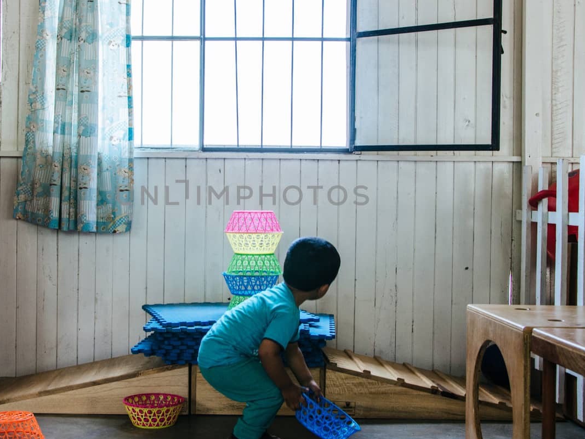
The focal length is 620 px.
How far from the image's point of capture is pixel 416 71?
154 inches

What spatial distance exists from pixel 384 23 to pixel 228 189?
142 cm

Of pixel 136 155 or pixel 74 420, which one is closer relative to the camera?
pixel 74 420

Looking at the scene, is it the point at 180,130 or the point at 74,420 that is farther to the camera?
the point at 180,130

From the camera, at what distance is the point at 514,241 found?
4020mm

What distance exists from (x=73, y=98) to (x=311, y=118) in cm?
148

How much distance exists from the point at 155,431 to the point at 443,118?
2.48 m

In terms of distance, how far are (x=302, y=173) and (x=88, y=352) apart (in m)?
1.74

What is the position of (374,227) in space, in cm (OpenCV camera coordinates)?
(51, 5, 395)

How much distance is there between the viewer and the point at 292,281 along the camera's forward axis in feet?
8.47

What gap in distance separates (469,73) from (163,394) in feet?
8.61

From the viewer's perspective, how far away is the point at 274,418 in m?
3.33

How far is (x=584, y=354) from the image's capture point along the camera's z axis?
4.78ft

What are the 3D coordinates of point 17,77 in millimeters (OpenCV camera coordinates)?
(-1731, -894, 3757)

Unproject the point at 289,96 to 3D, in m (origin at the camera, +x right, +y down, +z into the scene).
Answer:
(-0.02, -0.78, 3.92)

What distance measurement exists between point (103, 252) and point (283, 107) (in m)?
1.45

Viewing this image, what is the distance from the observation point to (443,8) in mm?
3910

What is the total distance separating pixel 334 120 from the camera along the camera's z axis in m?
3.96

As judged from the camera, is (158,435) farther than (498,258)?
No

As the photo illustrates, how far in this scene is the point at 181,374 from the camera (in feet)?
10.8

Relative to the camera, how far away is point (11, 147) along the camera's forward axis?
376 centimetres
